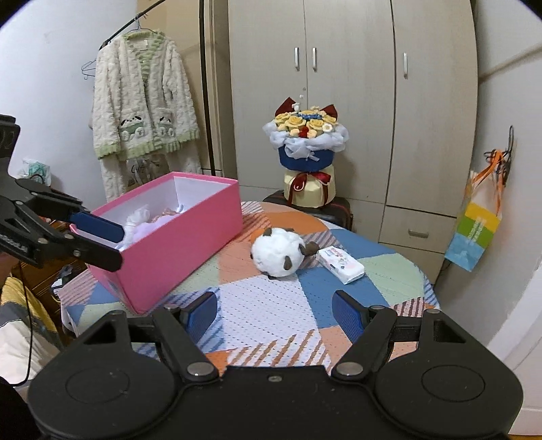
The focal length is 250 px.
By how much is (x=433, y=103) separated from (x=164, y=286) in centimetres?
102.6

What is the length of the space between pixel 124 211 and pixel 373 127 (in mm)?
886

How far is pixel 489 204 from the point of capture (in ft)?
1.55

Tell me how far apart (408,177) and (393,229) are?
250 mm

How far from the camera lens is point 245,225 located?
0.56 m

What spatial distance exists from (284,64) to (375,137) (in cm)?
47.4

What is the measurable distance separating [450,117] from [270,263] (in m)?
0.90

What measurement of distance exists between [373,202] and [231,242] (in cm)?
74.2

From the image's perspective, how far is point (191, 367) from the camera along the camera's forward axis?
5.5 cm

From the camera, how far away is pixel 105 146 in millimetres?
854

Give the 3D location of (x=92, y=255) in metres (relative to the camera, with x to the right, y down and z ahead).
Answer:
(-0.132, 0.012, 0.150)

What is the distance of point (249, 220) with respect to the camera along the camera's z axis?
0.57m

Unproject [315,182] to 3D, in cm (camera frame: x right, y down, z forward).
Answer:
(14.3, -19.6, 85.6)

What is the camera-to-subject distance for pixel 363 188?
998 mm

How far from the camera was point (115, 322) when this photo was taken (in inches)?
2.75

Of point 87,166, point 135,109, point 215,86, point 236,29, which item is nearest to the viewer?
point 236,29

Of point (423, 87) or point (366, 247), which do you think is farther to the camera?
point (423, 87)

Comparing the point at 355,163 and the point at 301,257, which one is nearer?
the point at 301,257

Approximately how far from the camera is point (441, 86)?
65.5cm

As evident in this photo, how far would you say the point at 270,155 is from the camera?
3.558ft

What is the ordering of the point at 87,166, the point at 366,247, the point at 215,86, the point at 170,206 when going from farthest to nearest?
the point at 87,166, the point at 215,86, the point at 170,206, the point at 366,247

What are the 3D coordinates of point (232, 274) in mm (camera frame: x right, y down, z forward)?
(-68, 59, 410)

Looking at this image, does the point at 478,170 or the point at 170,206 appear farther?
the point at 478,170
